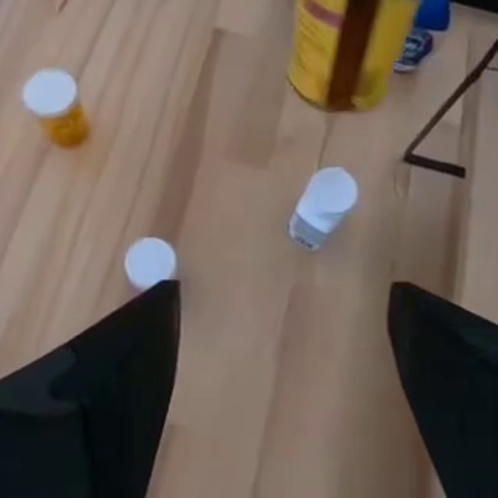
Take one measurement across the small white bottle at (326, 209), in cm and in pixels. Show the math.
Real size ≈ 3.7 cm
Endpoints: (304, 195), (343, 221)
Apparent size = sqrt((343 - 304)^2 + (221 - 195)^2) = 47 px
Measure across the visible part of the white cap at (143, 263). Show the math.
Real size ≈ 3.7 cm
Endpoints: (125, 263), (175, 263)
Apparent size = 175 - 125 = 50 px
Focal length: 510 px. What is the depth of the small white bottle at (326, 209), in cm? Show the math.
Distance from the camera = focal length * real size / apparent size = 510 * 3.7 / 47 = 40.1 cm
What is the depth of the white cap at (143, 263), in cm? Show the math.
Distance from the camera = focal length * real size / apparent size = 510 * 3.7 / 50 = 37.7 cm
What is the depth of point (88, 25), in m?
0.545
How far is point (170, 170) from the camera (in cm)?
49.0
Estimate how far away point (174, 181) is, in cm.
48.6
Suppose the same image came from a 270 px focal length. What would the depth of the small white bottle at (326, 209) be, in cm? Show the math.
Distance from the camera = focal length * real size / apparent size = 270 * 3.7 / 47 = 21.3 cm
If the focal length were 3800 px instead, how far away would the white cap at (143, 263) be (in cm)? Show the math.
Distance from the camera = focal length * real size / apparent size = 3800 * 3.7 / 50 = 281.2 cm
